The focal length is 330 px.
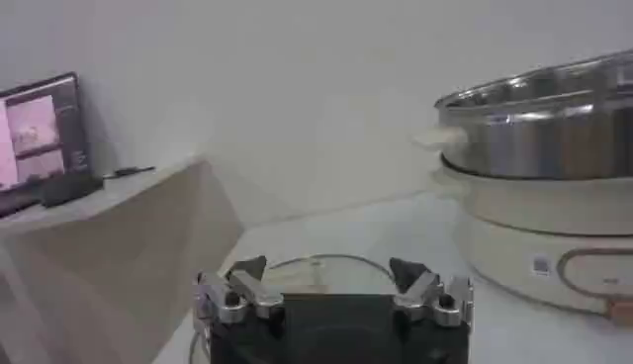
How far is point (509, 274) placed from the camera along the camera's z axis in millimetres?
355

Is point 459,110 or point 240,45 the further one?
point 240,45

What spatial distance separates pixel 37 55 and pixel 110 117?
21.3cm

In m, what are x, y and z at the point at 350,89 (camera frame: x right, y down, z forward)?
(0.077, -0.197, 0.692)

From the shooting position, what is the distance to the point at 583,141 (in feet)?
0.84

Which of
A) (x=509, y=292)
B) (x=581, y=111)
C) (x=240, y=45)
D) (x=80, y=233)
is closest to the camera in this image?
(x=581, y=111)

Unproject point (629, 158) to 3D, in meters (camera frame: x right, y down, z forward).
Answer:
(0.235, -0.018, 0.243)

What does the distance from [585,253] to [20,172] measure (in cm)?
106.1

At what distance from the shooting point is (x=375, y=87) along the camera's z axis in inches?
26.92

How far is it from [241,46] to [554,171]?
2.037ft

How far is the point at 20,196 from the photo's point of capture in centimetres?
67.7

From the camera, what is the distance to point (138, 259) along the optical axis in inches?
34.84

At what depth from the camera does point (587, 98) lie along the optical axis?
252 mm

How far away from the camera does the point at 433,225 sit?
22.66 inches

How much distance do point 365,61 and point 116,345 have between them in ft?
3.54

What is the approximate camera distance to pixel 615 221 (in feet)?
0.87

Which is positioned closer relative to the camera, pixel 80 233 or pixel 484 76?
pixel 484 76

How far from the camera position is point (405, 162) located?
2.361 ft

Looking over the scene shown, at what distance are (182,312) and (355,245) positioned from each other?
0.62 meters

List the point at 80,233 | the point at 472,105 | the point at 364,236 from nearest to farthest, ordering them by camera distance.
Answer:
the point at 472,105, the point at 364,236, the point at 80,233

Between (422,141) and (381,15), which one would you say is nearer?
(422,141)

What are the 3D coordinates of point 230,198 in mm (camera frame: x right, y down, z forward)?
(-205, 39, 801)

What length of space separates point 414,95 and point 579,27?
1.004 feet
